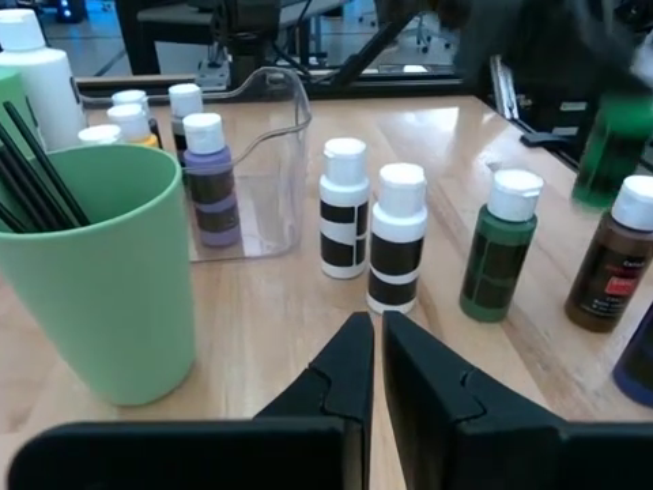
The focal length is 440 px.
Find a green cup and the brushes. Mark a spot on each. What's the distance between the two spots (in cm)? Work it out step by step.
Green cup: at (98, 266), depth ≈ 17.6 cm
Brushes: at (11, 155), depth ≈ 19.8 cm
Offset across the image ≈ 7.2 cm
Depth offset = 19.8 − 17.6 = 2.2 cm
Straight-line distance = √(offset across the image² + depth offset²) = √(7.2² + 2.2²) = 7.5 cm
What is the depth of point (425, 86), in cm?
69.2
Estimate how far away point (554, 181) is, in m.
0.465
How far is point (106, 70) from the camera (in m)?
3.353
